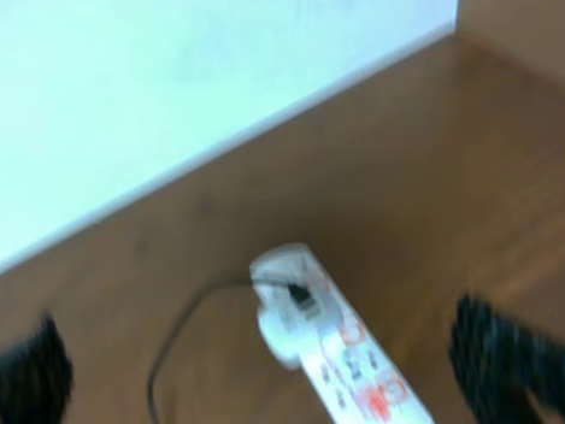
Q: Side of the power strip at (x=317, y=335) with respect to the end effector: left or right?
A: right
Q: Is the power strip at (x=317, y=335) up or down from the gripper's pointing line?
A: down
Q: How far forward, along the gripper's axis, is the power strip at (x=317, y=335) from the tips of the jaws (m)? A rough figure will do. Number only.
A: 0.18
